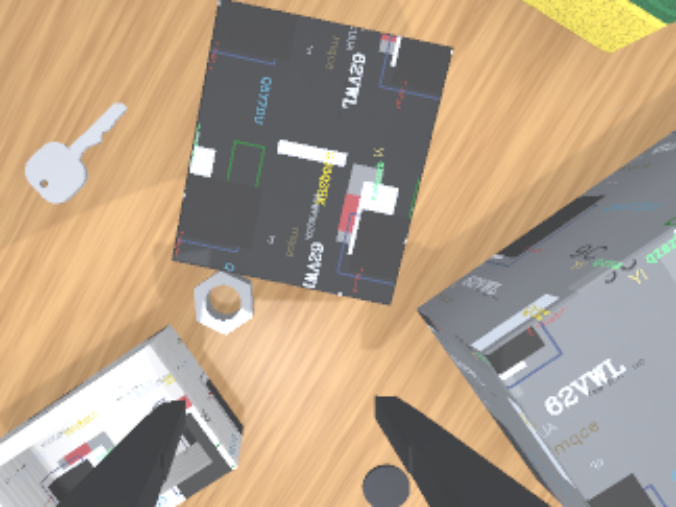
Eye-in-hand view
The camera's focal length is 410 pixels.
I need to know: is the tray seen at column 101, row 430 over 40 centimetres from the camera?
no
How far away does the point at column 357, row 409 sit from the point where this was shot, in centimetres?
20.9 centimetres
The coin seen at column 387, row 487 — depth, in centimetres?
21.3 centimetres
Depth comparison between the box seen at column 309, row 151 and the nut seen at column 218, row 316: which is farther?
the nut
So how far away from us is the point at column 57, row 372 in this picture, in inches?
7.2 inches
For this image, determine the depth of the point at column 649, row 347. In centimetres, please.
15.1 centimetres
